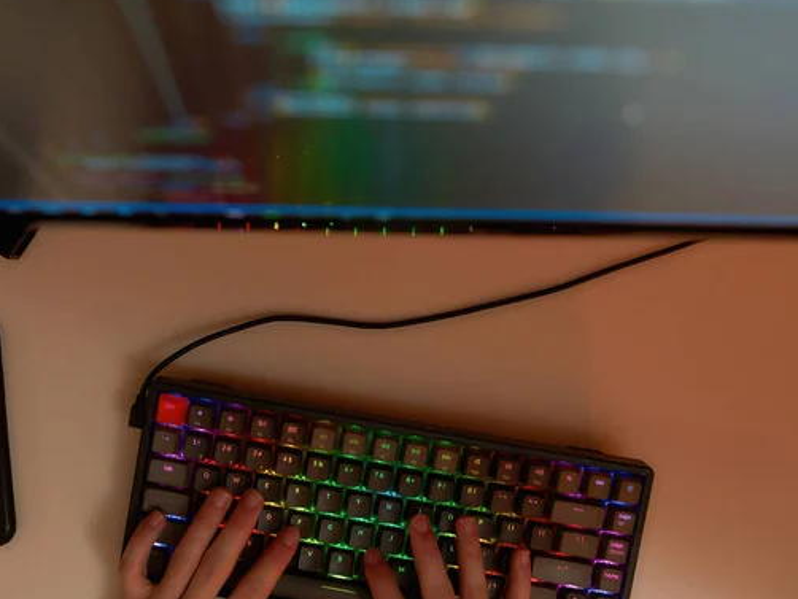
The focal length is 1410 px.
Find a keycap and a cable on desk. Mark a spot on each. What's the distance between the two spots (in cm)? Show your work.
Keycap: at (561, 571), depth ~ 87.8 cm
Cable on desk: at (396, 320), depth ~ 91.0 cm
Offset across the image ~ 19.0 cm
Depth offset = 91.0 - 87.8 = 3.2 cm
Distance = sqrt(offset across the image**2 + depth offset**2) = sqrt(19.0**2 + 3.2**2) = 19.3 cm
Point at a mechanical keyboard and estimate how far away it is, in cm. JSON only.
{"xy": [385, 493], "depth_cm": 87.9}
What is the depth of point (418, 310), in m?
0.91
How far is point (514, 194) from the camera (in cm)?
75.3
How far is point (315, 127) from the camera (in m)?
0.71
